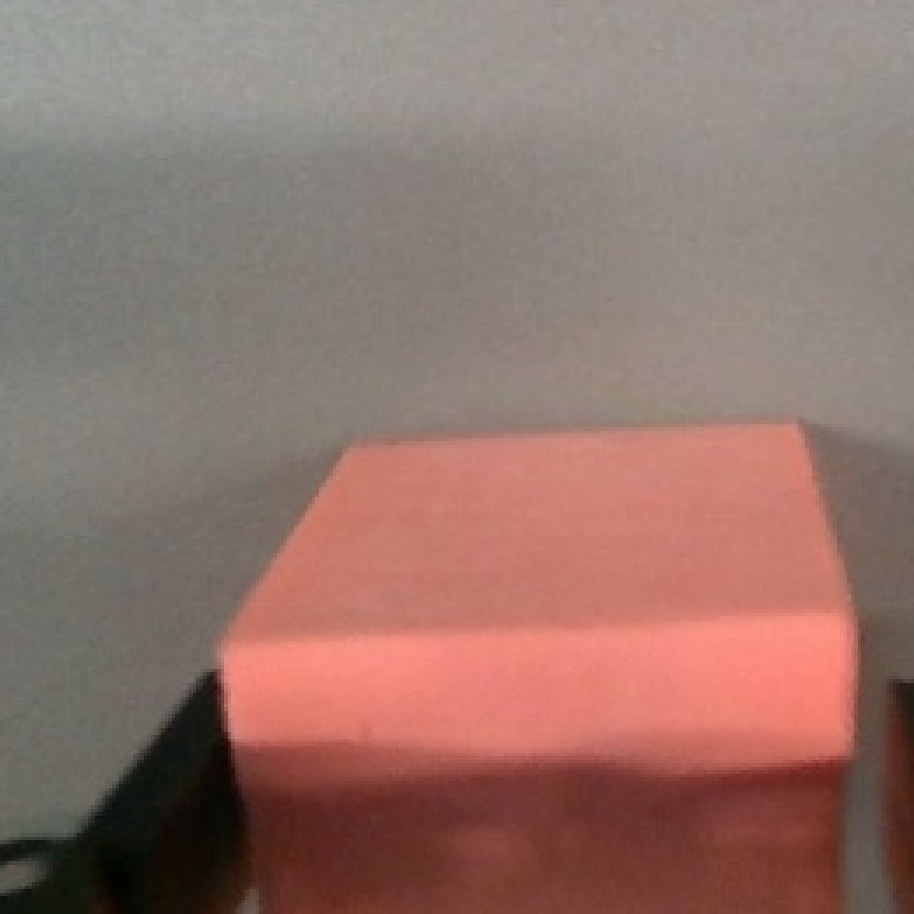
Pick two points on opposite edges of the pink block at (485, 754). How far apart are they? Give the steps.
Physical span ~ 5.7 cm
Edge pixels: (236, 754), (849, 754)
Span in pixels = 849 - 236 = 613 px
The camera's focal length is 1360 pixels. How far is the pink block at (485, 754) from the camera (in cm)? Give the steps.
Depth = focal length * physical span / span in pixels = 1360 * 5.7 / 613 = 12.6 cm
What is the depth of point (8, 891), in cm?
10.8
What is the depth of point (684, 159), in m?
0.176
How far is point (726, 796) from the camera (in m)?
0.126
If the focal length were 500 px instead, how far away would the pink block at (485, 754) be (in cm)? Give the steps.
Depth = focal length * physical span / span in pixels = 500 * 5.7 / 613 = 4.6 cm
